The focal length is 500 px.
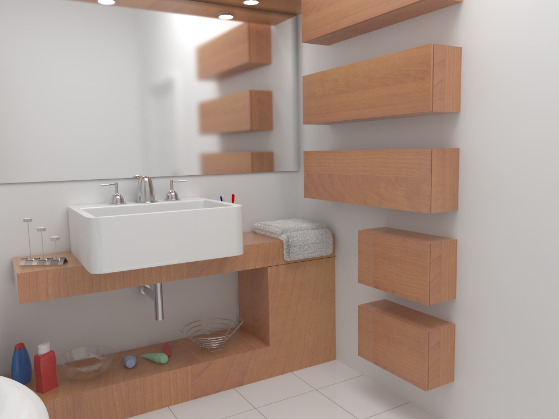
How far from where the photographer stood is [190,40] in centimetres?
255

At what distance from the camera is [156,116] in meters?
2.49

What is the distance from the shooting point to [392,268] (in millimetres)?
2083

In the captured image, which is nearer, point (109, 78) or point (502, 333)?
point (502, 333)

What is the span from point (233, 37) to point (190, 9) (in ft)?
0.85

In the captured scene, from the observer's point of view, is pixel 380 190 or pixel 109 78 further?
pixel 109 78

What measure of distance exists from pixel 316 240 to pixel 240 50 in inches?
43.2

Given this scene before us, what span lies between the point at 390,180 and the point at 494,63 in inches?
22.6

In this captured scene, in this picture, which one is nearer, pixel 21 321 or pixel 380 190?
pixel 380 190

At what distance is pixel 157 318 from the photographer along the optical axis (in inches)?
92.1

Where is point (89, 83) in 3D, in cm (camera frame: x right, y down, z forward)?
(-89, -59, 232)

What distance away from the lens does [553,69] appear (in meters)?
1.61

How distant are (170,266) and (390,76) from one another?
1246 mm

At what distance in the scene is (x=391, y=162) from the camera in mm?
2042

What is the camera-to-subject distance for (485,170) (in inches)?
72.9

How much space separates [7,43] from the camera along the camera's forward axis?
214 centimetres

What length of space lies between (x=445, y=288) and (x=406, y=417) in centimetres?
63

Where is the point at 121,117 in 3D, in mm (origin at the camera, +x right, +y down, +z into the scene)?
(-762, -444, 2408)

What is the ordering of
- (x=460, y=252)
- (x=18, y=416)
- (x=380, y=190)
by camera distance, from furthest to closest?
(x=380, y=190) → (x=460, y=252) → (x=18, y=416)

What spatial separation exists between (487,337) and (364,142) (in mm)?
1040

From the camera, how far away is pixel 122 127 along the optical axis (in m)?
2.41

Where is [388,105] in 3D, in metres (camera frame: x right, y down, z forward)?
(0.45, -0.42, 2.03)

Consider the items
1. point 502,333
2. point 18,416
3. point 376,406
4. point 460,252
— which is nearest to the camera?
point 18,416
